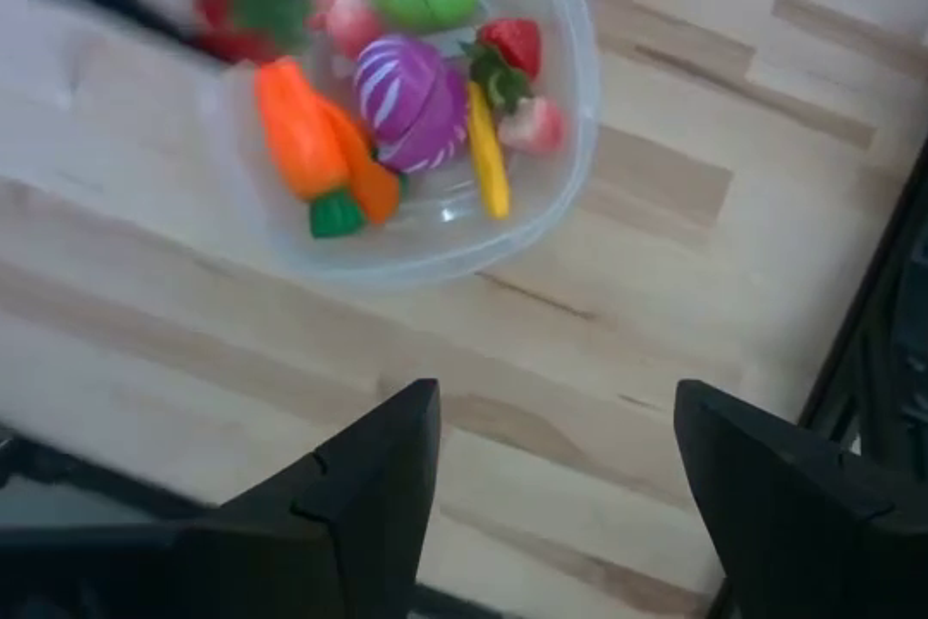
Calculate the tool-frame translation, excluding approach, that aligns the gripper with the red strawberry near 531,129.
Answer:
0.005 m left, 0.043 m up
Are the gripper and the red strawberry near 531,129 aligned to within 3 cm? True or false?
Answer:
false
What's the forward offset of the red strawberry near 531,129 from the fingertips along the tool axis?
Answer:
approx. 0.172 m
